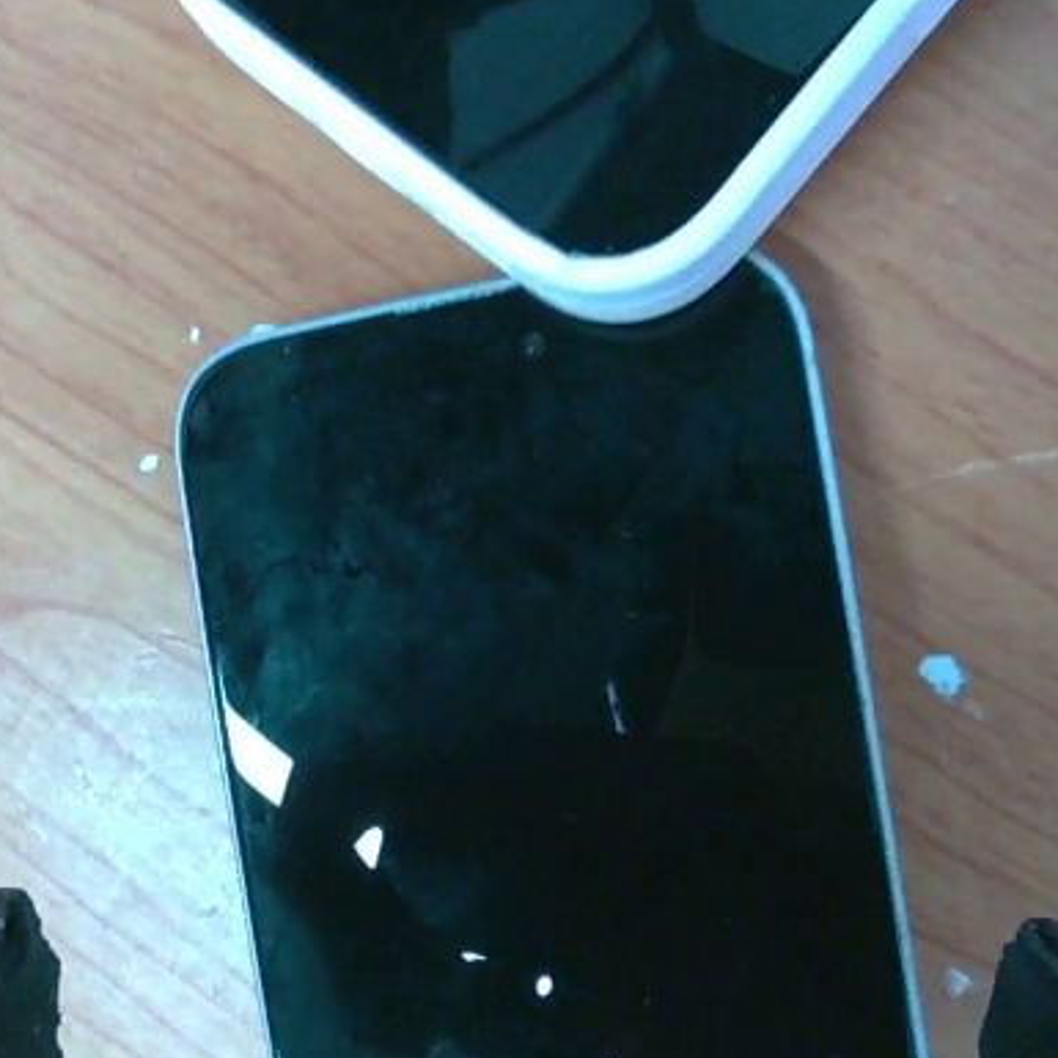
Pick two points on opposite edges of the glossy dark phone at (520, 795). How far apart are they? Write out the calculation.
Physical size ≈ 6.9 cm
Endpoints: (241, 840), (871, 739)
Apparent size = √((871 - 241)² + (840 - 739)²) = 638 px
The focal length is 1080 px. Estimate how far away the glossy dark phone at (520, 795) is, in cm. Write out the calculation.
Distance = focal length × physical size / apparent size = 1080 × 6.9 / 638 = 11.7 cm
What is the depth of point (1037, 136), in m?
0.114
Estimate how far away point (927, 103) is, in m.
0.116
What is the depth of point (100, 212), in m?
0.132
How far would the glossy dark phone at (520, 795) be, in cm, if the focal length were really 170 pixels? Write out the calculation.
Distance = focal length × physical size / apparent size = 170 × 6.9 / 638 = 1.8 cm
